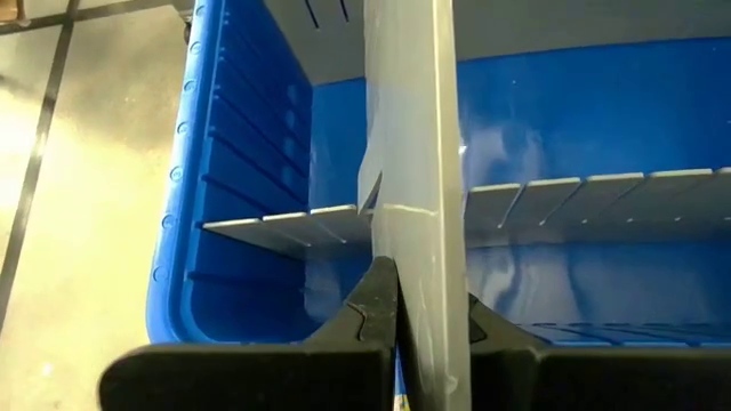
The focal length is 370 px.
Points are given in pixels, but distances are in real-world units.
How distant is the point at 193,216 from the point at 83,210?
5.303 ft

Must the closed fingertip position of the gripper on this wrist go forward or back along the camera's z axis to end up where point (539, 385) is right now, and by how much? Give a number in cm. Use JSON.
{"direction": "back", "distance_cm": 7.2}

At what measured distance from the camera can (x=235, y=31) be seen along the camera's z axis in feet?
0.981

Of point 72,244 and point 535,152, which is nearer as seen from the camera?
point 535,152

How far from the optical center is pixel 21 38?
1.826m

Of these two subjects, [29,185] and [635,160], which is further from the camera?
[29,185]

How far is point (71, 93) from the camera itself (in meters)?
1.667

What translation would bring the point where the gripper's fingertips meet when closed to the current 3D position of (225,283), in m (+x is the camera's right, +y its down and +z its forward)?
(-0.106, 0.032, 0.140)

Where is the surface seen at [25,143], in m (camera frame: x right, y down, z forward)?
(-1.530, -0.292, 1.636)

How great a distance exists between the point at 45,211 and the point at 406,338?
196.6 centimetres

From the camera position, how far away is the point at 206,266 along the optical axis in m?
0.235

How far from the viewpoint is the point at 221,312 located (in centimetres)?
24.0

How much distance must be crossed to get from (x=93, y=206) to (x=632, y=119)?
1.768 m

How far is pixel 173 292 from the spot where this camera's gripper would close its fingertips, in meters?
0.165

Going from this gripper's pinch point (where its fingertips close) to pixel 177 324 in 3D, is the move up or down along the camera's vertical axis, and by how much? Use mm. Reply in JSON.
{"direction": "down", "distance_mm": 47}

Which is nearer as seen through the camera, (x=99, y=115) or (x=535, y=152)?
(x=535, y=152)

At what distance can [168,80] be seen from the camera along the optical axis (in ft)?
5.168

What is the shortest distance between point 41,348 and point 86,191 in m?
0.609

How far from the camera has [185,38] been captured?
1.615 m

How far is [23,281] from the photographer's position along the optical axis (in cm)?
144.2

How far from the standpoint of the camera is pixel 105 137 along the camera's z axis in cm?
156.1

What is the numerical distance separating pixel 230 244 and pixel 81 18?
221.8cm

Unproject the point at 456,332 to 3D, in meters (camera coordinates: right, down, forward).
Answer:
(0.013, 0.019, 0.055)

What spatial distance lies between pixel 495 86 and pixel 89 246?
162.5 centimetres

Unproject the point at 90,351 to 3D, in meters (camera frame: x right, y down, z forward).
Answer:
(-0.985, 0.507, 1.300)
